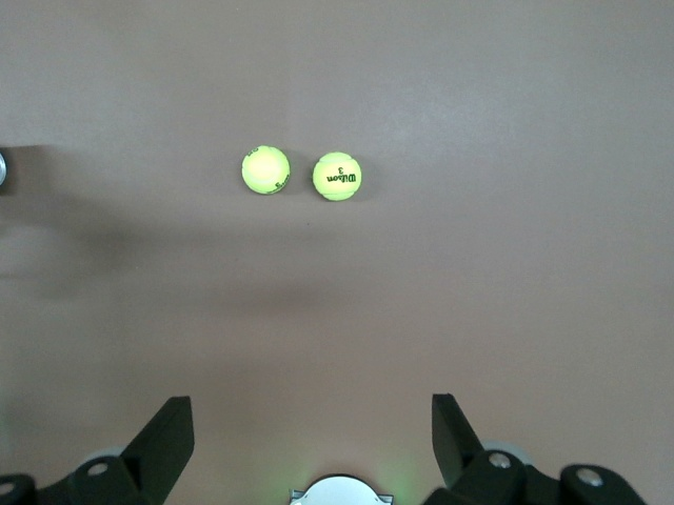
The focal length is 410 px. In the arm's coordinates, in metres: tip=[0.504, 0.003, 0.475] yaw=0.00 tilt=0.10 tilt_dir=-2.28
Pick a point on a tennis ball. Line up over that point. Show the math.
Tennis ball: pixel (335, 170)
Spot straight below the gripper: (349, 233)
Offset right in the picture ≈ -0.017 m
Offset up in the picture ≈ 0.094 m
Picture right, in the arm's axes = (cos(yaw), sin(yaw)) = (cos(0.00), sin(0.00)) = (1.000, 0.000)
Picture up, in the arm's axes = (-sin(yaw), cos(yaw)) = (0.000, 1.000)
Move = offset right × picture right + offset up × picture up = -0.017 × (1.000, 0.000) + 0.094 × (0.000, 1.000) = (-0.017, 0.094) m
Target = tip + move = (0.504, 0.003) + (-0.017, 0.094) = (0.487, 0.097) m
Length of the move = √((-0.017)² + 0.094²) = 0.096 m
Lined up already (within 0.02 m)? 0.096 ≥ 0.02, so no
